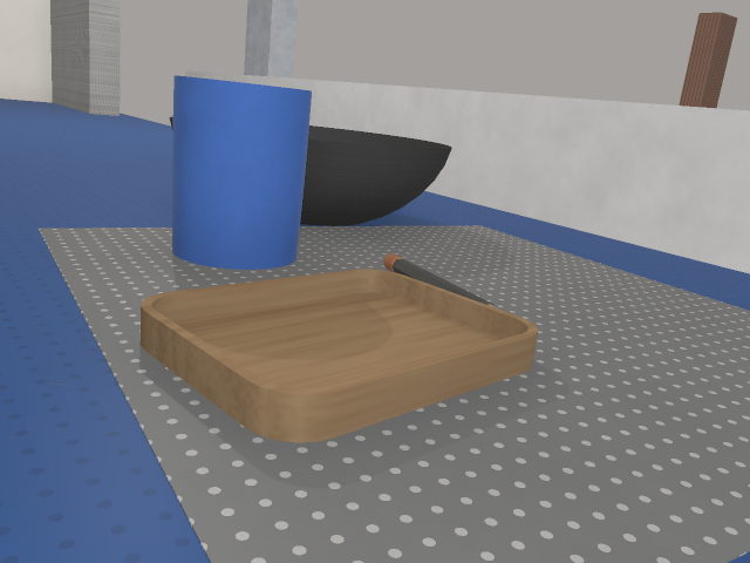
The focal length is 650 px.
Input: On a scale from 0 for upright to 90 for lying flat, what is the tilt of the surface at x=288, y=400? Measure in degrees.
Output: 1
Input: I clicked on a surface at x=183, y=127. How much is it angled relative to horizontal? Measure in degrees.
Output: 90
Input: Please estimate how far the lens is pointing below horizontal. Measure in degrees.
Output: 15
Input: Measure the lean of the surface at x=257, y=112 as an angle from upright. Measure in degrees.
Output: 0
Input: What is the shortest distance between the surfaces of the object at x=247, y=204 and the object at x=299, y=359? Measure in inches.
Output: 2.1
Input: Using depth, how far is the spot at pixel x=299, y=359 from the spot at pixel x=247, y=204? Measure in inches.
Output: 4.7
